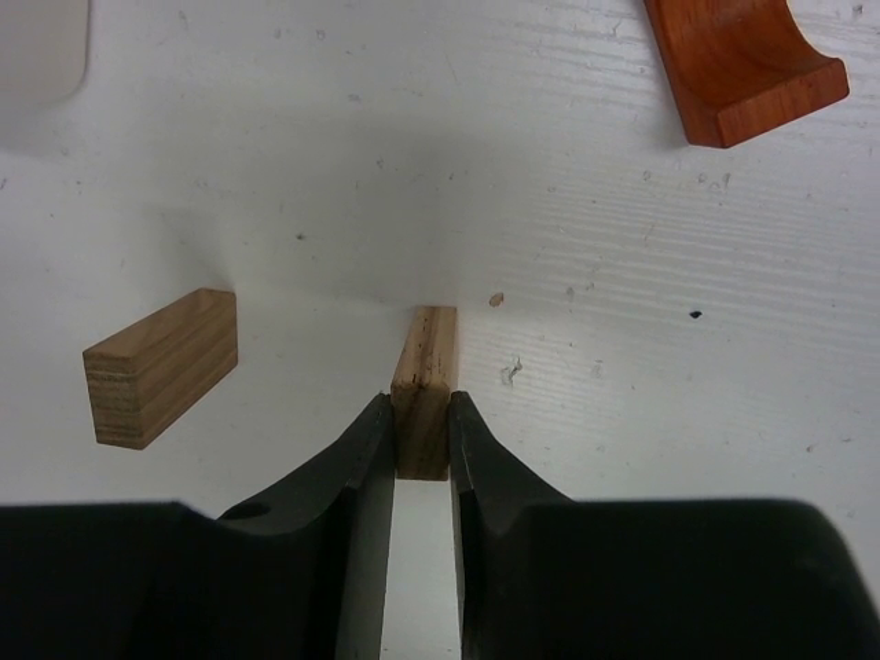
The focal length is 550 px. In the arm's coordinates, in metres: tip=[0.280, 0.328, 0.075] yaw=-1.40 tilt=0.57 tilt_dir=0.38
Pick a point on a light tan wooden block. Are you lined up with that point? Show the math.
Light tan wooden block: pixel (147, 371)
Spot straight below the gripper: (423, 403)
Gap right in the image ≈ -0.077 m
Gap up in the image ≈ 0.008 m
Image right, in the arm's axes = (cos(yaw), sin(yaw)) = (cos(-1.40), sin(-1.40)) = (0.170, -0.985)
Image up, in the arm's axes = (-sin(yaw), cos(yaw)) = (0.985, 0.170)
Move = gap right * image right + gap up * image up = -0.077 * (0.170, -0.985) + 0.008 * (0.985, 0.170) = (-0.005, 0.077) m
Goal = tip + move = (0.280, 0.328) + (-0.005, 0.077) = (0.275, 0.405) m
Distance to move = sqrt((-0.005)^2 + 0.077^2) = 0.077 m
Lined up (within 0.02 m)? 0.077 >= 0.02, so no
